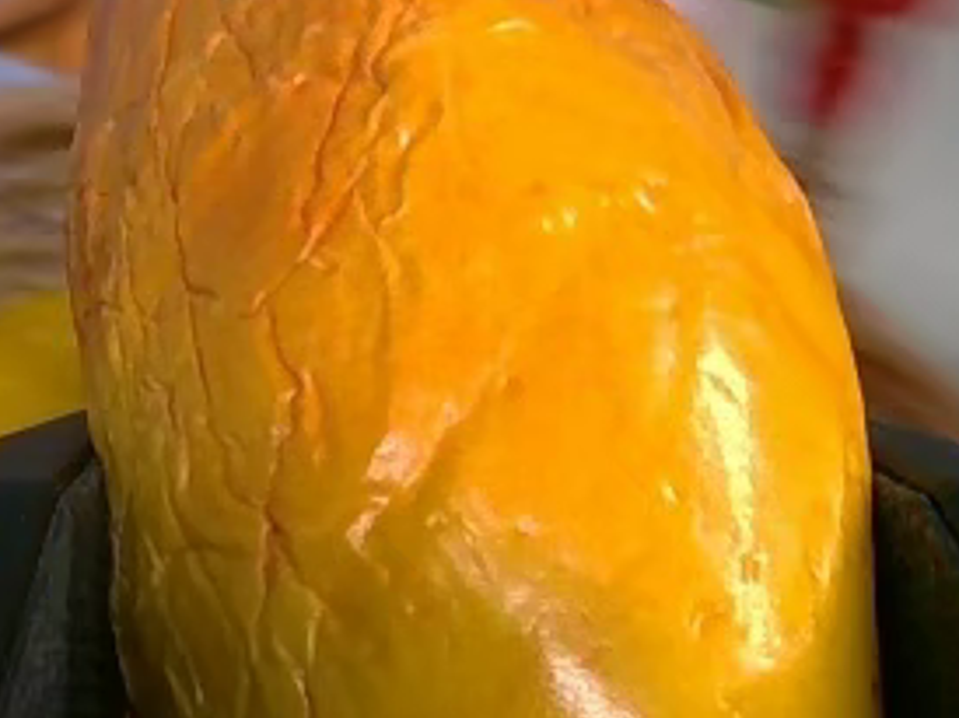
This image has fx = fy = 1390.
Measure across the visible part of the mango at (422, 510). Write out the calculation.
True span ≈ 4.3 cm
Endpoints: (115, 530), (869, 483)
Span in the image = √((869 − 115)² + (530 − 483)²) = 755 px
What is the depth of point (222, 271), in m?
0.08
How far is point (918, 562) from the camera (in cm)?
7.6
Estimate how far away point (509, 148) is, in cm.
7.5
